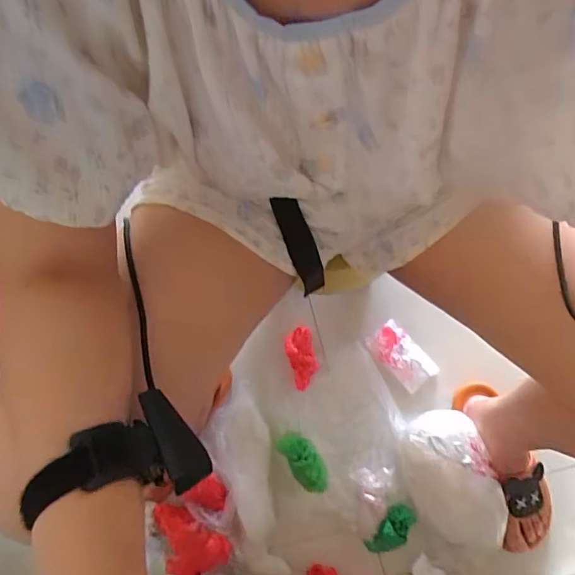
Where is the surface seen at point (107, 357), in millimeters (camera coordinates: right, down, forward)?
(-129, 50, 337)

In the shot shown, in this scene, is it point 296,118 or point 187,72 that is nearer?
point 187,72

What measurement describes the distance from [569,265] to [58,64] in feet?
1.322

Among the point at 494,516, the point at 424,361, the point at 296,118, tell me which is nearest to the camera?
the point at 296,118

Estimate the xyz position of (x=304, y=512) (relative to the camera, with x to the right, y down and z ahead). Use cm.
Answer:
(2.8, 37.2, 77.8)

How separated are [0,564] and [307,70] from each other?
1.705ft

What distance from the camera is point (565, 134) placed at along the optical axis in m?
0.238

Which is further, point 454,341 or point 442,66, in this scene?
point 454,341

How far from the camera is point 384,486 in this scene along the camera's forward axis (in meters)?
0.764

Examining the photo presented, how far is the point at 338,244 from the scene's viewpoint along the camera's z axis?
1.810 ft

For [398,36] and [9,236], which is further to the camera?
[9,236]

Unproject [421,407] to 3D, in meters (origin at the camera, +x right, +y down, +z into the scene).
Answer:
(0.236, 0.212, 0.830)

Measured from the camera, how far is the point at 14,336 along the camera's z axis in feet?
1.041

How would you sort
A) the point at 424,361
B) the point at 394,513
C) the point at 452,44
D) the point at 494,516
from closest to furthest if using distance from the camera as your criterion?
the point at 452,44 < the point at 494,516 < the point at 394,513 < the point at 424,361

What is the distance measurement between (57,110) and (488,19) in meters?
0.232

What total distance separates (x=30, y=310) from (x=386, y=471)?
63.7cm

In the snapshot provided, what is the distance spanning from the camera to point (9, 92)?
25.6cm

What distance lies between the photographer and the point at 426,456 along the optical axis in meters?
0.717

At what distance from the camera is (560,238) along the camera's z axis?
0.410 metres

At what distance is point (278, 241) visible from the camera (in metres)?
0.511

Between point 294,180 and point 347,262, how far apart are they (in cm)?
26.8

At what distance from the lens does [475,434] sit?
71.9cm

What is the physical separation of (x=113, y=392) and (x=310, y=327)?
566 mm
